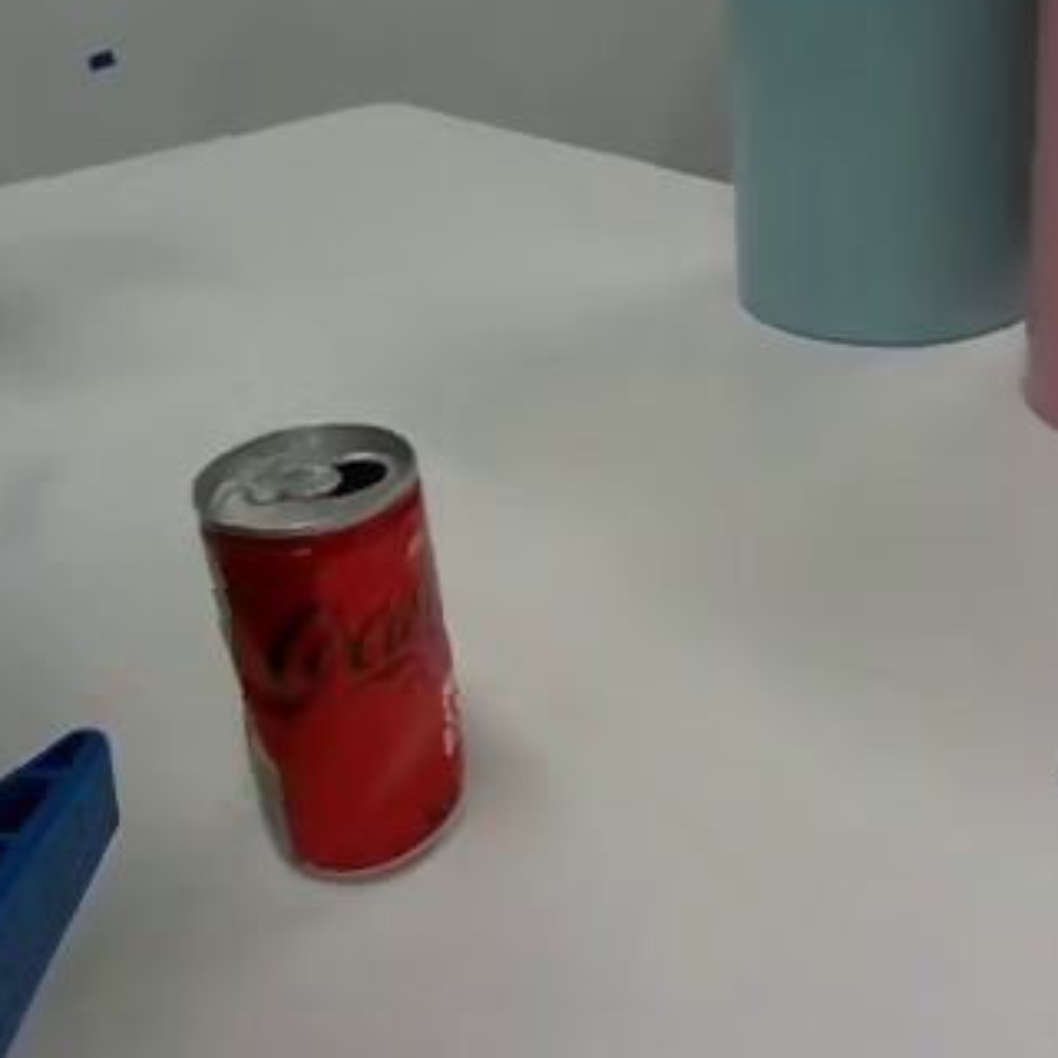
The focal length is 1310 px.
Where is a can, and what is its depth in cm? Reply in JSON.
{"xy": [342, 656], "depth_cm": 29.4}
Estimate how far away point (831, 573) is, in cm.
43.5
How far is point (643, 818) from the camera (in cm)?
33.6
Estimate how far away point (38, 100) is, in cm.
145.8
